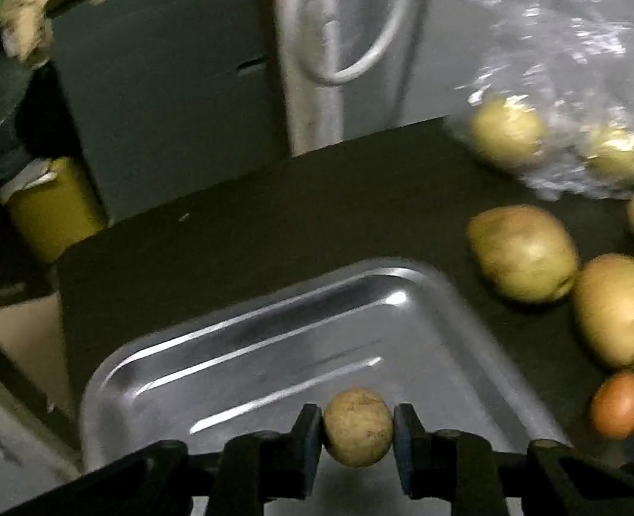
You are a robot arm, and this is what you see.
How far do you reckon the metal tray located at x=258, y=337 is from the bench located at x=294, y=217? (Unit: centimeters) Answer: 10.8
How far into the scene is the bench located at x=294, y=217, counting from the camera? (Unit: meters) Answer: 0.315
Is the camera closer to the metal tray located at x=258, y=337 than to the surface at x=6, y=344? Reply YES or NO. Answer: YES
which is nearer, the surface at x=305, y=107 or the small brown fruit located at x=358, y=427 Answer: small brown fruit located at x=358, y=427
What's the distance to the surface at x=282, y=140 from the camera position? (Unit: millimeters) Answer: 782
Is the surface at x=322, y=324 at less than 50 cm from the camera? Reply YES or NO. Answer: YES
